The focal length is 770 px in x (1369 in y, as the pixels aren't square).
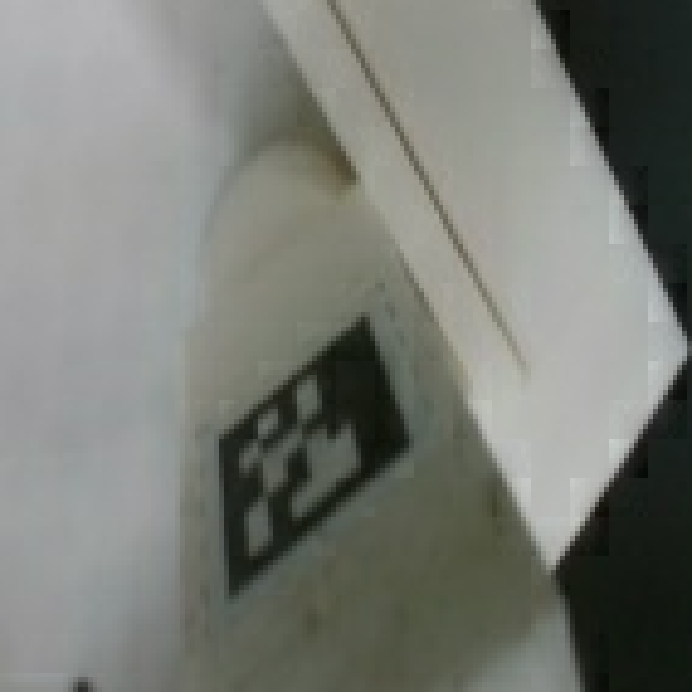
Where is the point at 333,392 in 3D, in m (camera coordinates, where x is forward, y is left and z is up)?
(0.088, 0.001, -0.003)

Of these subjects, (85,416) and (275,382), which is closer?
(275,382)

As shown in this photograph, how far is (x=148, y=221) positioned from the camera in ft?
0.44

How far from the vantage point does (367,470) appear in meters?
0.08

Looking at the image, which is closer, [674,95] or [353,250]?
[353,250]

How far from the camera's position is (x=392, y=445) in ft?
0.26

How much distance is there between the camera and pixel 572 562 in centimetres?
17.3

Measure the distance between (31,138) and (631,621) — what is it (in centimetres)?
14.0

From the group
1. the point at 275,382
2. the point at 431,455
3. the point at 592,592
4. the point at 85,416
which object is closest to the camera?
the point at 431,455

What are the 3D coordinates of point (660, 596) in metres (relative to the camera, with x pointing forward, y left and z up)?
(0.180, -0.071, -0.032)

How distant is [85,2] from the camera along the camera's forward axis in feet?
0.41

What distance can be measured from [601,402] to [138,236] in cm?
8.1

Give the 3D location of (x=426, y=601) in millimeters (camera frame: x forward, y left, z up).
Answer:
(64, -7, -12)

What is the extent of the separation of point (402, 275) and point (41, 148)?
0.220 feet

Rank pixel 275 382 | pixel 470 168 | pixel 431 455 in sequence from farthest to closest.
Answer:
pixel 470 168, pixel 275 382, pixel 431 455

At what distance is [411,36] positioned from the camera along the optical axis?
4.40 inches

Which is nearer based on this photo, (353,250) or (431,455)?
(431,455)

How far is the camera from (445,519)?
0.07 metres

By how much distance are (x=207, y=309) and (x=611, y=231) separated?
6.4 centimetres

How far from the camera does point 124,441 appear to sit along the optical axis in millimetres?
142

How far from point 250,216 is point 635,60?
0.08 meters

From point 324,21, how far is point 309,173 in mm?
22

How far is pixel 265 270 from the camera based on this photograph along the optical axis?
0.12 metres
